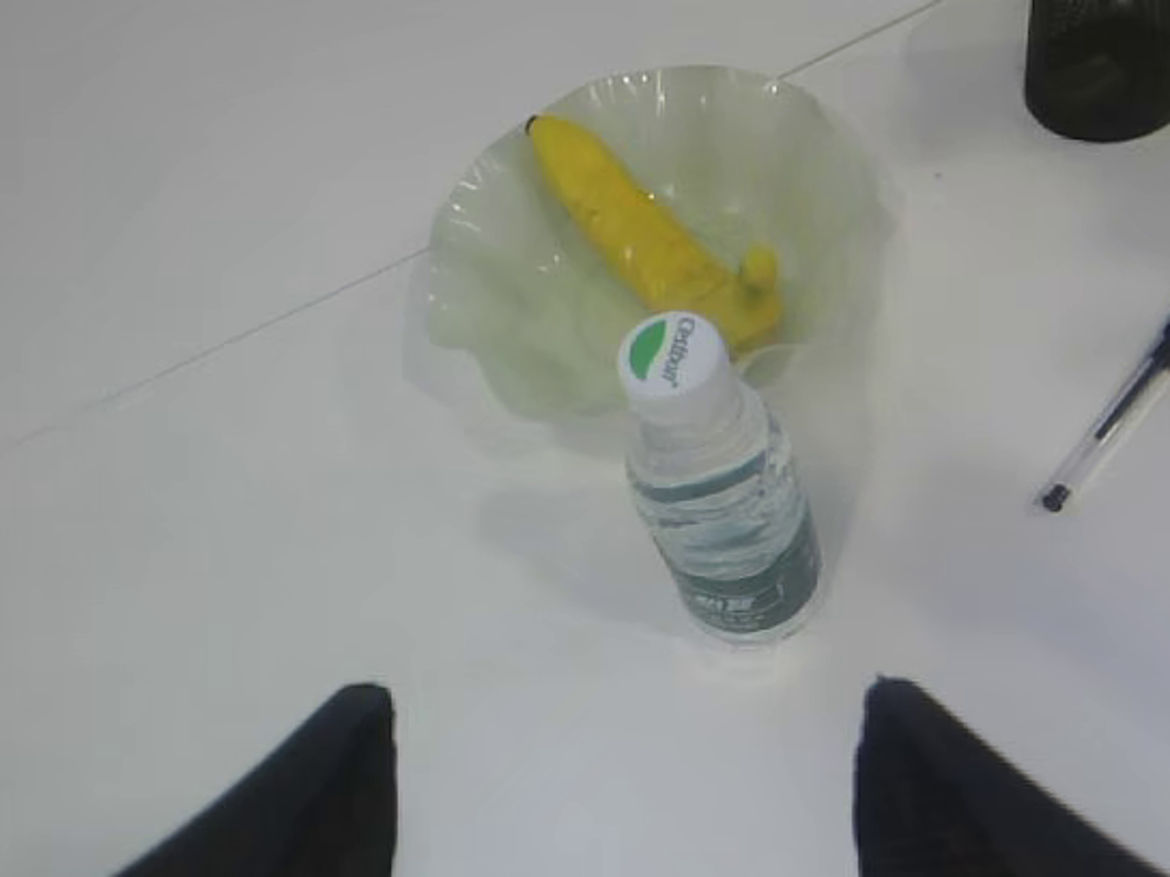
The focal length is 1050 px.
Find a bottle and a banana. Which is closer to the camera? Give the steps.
Bottle: pixel (710, 456), depth ≈ 32.6 cm
Banana: pixel (633, 231), depth ≈ 51.6 cm
Compare the depths: 32.6 < 51.6
Closer to the camera: bottle
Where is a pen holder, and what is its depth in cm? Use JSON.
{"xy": [1110, 63], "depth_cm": 48.7}
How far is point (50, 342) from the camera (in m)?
0.659
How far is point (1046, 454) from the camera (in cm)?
45.3
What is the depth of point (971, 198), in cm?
52.9
